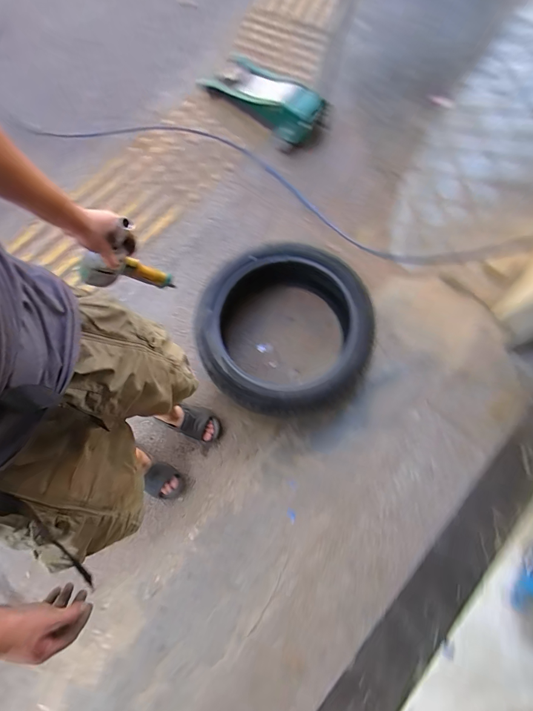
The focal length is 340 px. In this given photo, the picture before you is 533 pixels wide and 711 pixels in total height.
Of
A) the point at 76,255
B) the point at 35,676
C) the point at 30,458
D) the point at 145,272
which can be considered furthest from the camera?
the point at 76,255

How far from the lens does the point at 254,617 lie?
3.244 feet

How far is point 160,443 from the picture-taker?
1147 mm

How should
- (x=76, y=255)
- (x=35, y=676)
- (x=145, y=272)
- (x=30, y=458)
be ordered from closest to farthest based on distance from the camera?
1. (x=30, y=458)
2. (x=145, y=272)
3. (x=35, y=676)
4. (x=76, y=255)

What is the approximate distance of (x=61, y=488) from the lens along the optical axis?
1.695ft

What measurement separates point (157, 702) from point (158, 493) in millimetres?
531

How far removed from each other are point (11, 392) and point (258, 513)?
90.4cm

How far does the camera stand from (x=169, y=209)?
1283 millimetres

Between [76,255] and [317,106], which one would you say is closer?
[317,106]

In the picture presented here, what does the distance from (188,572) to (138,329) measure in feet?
2.79

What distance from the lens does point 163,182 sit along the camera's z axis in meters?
1.28

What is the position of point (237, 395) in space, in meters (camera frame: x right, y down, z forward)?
(-0.086, 0.119, 1.015)

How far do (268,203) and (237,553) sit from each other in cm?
121.5

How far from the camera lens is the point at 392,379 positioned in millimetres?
1153

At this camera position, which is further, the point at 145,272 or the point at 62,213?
the point at 145,272

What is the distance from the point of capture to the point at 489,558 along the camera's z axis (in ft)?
3.47

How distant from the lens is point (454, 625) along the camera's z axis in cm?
100.7

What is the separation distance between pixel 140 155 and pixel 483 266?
1278 mm

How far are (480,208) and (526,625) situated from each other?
1.33 metres

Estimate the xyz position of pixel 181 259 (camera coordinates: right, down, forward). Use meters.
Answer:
(-0.317, -0.357, 1.259)

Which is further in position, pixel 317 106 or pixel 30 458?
pixel 317 106

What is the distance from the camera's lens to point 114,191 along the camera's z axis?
124.5 centimetres

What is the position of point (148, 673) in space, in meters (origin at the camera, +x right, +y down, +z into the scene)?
(-0.331, 0.893, 0.949)
